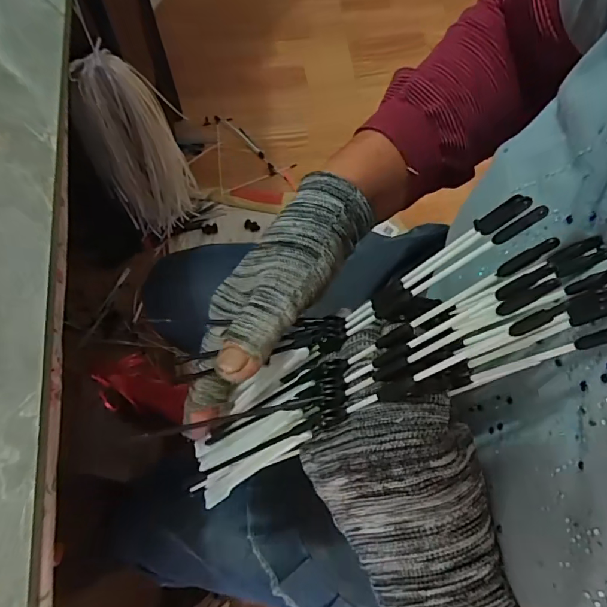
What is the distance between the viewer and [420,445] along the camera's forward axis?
0.567 ft

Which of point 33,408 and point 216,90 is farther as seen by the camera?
point 216,90

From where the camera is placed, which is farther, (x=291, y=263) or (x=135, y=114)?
(x=135, y=114)

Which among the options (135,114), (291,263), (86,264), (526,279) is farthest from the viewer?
(86,264)

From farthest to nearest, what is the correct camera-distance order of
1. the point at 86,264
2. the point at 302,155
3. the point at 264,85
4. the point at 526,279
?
the point at 264,85, the point at 302,155, the point at 86,264, the point at 526,279

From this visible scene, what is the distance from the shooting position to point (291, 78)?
1.50 m

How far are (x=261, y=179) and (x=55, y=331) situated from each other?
100.9cm

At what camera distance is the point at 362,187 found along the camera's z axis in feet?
0.89

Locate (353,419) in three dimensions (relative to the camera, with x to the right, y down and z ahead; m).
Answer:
(0.021, 0.049, 0.189)

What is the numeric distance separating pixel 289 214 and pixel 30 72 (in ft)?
0.81

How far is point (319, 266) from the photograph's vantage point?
23.8cm

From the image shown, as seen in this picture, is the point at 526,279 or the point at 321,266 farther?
the point at 321,266

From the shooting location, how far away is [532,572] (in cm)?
17.1

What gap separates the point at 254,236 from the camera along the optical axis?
1.19 metres

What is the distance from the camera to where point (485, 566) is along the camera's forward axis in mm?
182

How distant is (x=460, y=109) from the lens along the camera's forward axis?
0.28 m

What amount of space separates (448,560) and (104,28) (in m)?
0.81

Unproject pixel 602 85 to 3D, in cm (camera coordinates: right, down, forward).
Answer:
(11.0, -8.1, 16.5)

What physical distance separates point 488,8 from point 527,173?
0.16 meters

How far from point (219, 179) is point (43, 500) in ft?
3.65

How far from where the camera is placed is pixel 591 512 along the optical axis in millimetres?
149

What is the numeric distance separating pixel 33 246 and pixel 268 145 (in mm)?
1090

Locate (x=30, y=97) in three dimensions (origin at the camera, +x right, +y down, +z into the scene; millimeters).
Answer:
(-200, -151, 329)
